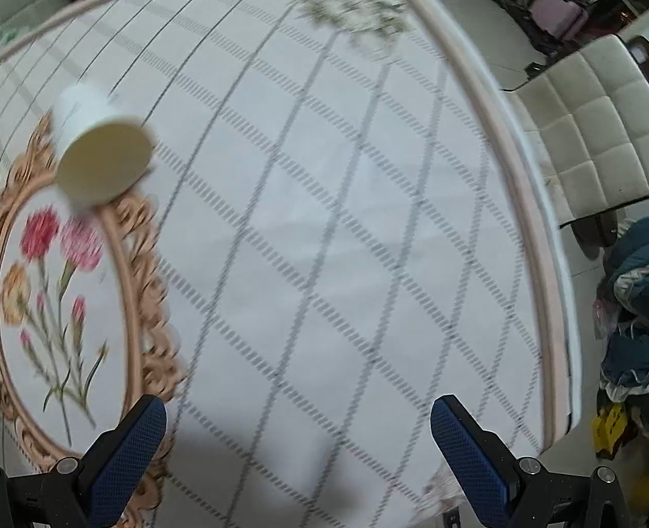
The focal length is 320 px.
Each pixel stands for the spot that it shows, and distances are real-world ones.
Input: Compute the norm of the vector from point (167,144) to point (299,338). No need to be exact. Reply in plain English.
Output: About 179 mm, straight-line.
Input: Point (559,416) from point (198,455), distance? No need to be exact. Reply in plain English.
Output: Close to 350 mm.
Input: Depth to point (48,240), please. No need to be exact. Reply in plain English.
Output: 183 mm.
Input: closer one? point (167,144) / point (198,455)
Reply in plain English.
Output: Point (198,455) sits closer.
